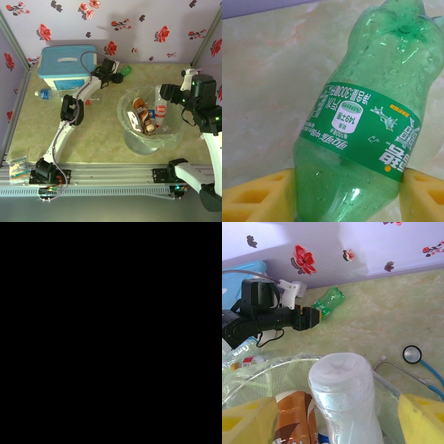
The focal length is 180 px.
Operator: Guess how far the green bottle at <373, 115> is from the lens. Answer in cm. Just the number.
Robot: 7.7
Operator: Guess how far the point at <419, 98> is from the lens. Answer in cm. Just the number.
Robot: 8.6
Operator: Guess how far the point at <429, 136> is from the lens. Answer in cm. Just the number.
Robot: 14.7
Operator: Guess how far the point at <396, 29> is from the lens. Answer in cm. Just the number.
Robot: 8.9
